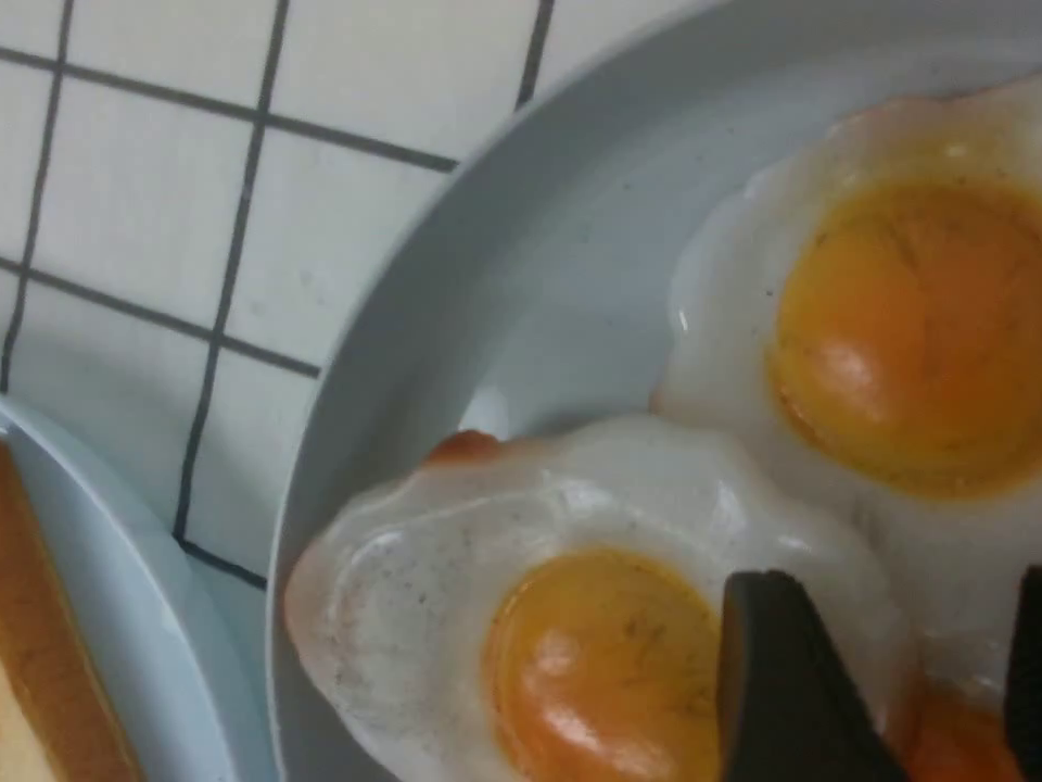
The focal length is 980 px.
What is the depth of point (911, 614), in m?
0.132
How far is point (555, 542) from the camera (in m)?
0.142
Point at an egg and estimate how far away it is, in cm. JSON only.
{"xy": [503, 593], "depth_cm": 14.5}
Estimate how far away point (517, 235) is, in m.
0.154
